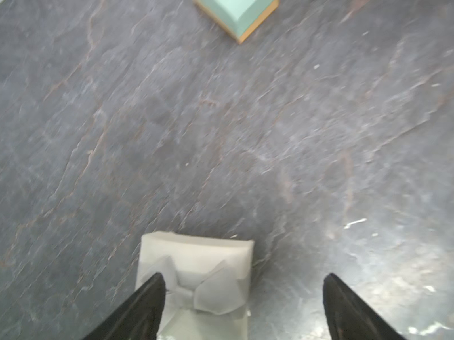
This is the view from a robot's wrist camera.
How far should the hand move laterally to line up with the grey ribbon bow? (in cm)

Around 1.6 centimeters to the left.

